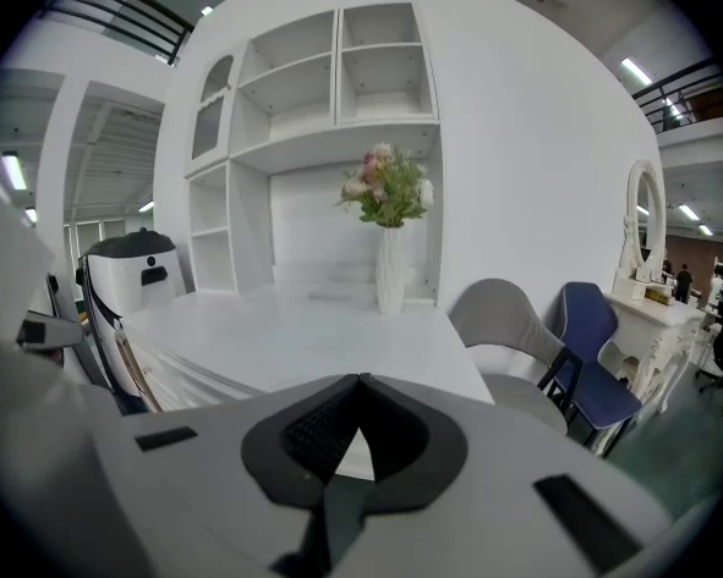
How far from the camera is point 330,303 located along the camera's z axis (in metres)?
0.54

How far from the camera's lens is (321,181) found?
0.70m

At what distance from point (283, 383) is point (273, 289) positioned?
56.3 centimetres

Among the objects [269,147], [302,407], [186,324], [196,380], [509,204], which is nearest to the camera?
[302,407]

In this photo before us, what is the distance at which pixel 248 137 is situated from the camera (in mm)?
547

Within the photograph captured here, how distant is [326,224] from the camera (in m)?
0.75

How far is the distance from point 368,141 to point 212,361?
0.69 meters

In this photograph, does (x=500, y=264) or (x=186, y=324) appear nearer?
(x=186, y=324)

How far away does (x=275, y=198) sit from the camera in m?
0.75

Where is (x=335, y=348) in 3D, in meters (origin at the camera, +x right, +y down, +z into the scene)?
(-0.045, 0.105, 0.316)

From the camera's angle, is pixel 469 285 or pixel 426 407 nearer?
pixel 426 407

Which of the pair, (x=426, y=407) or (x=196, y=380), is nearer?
(x=426, y=407)

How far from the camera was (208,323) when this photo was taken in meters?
0.39

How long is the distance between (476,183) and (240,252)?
0.94m

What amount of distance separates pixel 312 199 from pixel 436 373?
76.5 centimetres

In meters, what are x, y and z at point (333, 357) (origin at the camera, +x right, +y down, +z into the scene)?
(-0.046, 0.112, 0.291)

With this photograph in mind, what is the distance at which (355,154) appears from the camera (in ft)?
1.95

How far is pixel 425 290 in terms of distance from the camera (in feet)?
2.05

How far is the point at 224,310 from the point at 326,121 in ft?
2.73

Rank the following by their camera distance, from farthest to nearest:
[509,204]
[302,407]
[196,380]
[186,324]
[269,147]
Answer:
[509,204], [269,147], [186,324], [196,380], [302,407]

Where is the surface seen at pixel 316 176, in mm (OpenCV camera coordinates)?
(-190, -476, 699)

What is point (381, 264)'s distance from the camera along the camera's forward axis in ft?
1.39

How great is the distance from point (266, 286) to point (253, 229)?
0.815ft
